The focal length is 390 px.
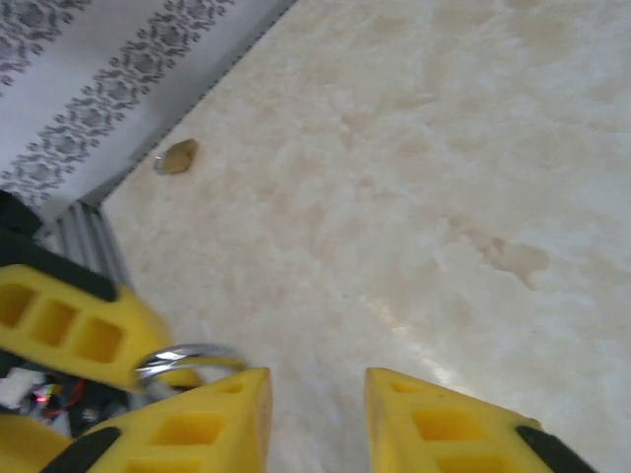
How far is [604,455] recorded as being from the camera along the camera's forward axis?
0.647ft

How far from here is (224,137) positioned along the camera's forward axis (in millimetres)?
517

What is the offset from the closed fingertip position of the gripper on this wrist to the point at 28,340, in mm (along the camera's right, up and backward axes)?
(-72, 10, -2)

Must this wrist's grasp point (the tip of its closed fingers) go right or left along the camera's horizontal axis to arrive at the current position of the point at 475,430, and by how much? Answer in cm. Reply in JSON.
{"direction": "right", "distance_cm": 2.7}

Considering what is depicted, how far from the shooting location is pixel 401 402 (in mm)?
72

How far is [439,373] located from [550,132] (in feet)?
0.658

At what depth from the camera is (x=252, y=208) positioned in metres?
0.421

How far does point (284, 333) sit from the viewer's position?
0.326 metres

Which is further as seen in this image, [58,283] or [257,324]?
[257,324]

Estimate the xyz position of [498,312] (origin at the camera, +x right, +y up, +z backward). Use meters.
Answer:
(0.120, -0.047, -0.253)

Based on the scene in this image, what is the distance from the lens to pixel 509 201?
28.5 cm

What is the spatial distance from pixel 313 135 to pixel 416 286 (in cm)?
22.0

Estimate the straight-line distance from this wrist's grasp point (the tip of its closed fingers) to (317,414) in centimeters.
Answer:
20.8

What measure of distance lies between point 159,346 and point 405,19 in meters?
0.468

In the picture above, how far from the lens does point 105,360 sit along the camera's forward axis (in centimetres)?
10.3

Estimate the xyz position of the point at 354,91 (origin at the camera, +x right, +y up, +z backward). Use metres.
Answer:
(0.043, 0.166, -0.429)

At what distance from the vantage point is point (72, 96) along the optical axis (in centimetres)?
57.5

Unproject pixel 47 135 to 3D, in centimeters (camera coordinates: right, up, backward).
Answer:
(-40.8, 16.0, -58.4)

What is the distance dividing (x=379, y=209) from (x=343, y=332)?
0.363 feet

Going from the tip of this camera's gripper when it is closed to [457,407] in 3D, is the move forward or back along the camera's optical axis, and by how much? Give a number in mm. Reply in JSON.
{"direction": "back", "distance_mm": 22}

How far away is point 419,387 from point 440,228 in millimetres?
239

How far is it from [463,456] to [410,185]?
29.3cm

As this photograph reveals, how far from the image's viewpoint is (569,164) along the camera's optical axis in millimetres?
275

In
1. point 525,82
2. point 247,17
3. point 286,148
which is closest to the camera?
point 525,82

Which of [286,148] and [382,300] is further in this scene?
[286,148]

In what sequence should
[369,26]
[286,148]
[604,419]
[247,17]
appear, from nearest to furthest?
[604,419] → [286,148] → [369,26] → [247,17]

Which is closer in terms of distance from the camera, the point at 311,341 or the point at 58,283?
the point at 58,283
